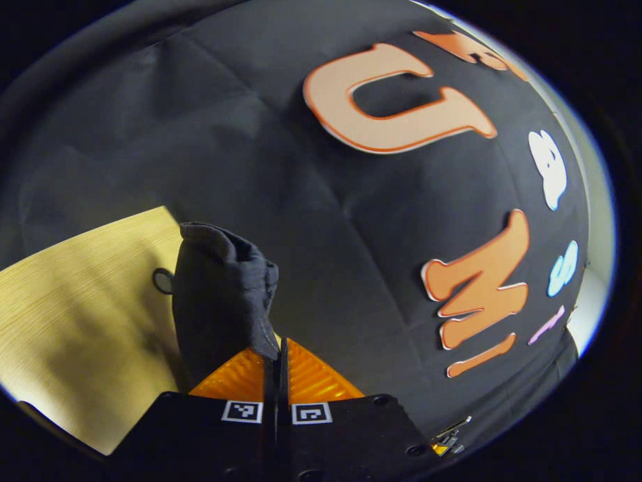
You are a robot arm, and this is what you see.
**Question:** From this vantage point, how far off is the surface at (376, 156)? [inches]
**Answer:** 14.8 inches.

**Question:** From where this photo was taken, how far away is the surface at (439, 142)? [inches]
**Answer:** About 13.5 inches.

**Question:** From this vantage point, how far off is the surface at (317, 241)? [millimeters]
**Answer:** Close to 460 millimeters.

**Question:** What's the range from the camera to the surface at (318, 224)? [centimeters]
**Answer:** 44.6 centimeters from the camera.

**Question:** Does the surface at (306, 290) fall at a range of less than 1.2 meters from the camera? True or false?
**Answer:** True

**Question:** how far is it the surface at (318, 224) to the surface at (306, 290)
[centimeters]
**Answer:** Around 18.3 centimeters, point to point.

